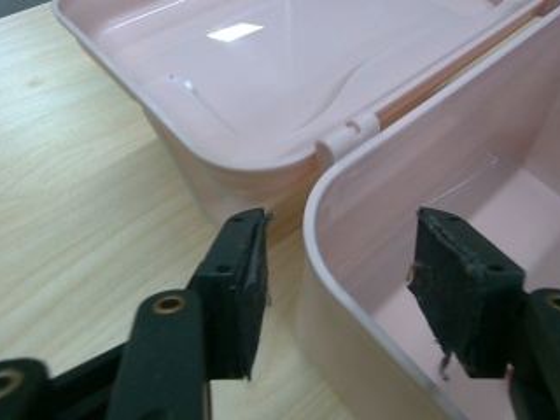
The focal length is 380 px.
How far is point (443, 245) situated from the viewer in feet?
0.270

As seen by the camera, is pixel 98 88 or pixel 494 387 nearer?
pixel 494 387

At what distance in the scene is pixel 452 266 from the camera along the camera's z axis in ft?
0.259

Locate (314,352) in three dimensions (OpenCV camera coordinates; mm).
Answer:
(16, 68, 179)

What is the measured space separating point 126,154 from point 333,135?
0.639 ft

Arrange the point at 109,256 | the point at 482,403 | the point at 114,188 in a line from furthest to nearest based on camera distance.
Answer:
the point at 114,188 > the point at 109,256 > the point at 482,403

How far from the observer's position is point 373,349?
9.2 cm

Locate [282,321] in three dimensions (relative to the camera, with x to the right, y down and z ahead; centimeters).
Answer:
(0.2, 6.2, 21.1)

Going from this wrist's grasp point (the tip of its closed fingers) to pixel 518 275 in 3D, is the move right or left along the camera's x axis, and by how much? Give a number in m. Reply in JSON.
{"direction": "right", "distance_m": 0.025}

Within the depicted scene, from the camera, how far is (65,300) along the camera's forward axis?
0.214 m

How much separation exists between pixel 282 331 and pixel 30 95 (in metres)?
0.246

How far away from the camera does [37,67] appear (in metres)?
0.299

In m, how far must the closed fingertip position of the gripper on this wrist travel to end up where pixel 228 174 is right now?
0.039

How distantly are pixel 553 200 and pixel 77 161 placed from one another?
32.4 cm

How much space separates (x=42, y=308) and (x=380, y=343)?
197 mm

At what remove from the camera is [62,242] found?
0.230m

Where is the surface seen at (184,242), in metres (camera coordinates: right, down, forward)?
(-0.057, 0.019, 0.233)

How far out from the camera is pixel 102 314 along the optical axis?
0.690 feet

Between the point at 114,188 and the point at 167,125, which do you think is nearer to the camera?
the point at 167,125

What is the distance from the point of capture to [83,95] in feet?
0.940

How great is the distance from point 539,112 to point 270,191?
0.700 feet

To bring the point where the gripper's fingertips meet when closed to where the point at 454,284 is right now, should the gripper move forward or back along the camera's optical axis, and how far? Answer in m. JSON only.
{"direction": "back", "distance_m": 0.033}

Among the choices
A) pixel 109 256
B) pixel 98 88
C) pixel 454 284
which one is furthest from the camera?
pixel 98 88

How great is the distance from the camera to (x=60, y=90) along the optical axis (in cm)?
28.8

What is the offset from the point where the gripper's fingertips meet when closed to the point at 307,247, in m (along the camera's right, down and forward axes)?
(-0.013, 0.003, -0.018)

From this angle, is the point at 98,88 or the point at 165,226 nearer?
the point at 165,226

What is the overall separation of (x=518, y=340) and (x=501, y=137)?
0.738 ft
